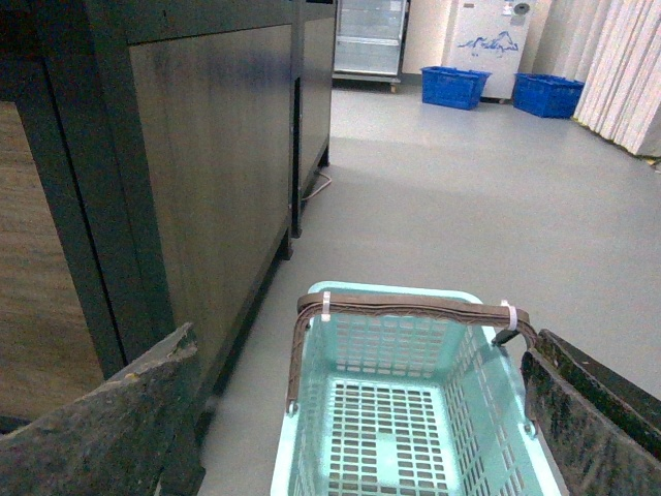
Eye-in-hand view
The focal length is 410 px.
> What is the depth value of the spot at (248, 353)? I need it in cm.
I'd say 81.7 cm.
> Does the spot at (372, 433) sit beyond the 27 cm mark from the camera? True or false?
True.
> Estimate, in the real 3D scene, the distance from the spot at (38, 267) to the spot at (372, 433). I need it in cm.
About 53.5 cm apart.
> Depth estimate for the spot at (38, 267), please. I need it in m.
Roughly 0.389 m from the viewpoint.
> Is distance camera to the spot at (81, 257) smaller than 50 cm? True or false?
True.
